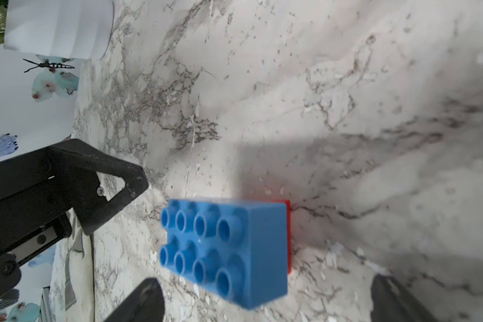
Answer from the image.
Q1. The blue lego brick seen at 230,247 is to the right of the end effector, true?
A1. no

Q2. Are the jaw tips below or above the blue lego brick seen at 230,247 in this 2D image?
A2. below

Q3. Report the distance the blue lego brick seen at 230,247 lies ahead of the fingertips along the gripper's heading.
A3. 1.6 cm

